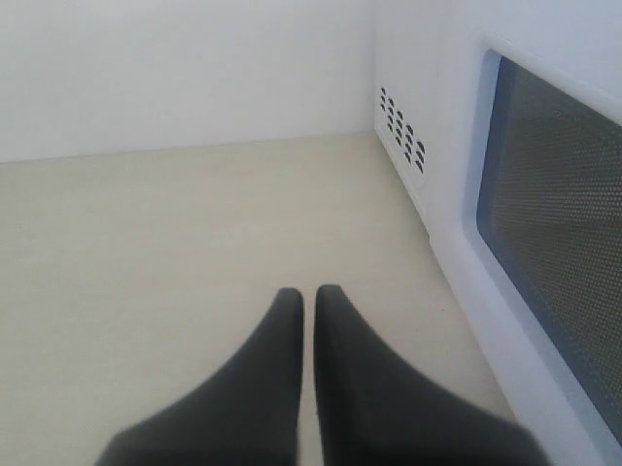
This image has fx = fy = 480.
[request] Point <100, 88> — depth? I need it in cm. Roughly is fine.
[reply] approx. 59 cm
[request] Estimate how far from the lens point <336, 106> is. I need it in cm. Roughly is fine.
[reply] approx. 64 cm
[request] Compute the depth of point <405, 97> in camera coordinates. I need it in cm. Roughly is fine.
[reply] approx. 49 cm
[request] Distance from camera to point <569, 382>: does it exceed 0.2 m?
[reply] yes
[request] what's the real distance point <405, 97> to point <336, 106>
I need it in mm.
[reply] approx. 170 mm
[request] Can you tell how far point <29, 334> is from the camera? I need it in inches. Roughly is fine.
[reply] approx. 15 in
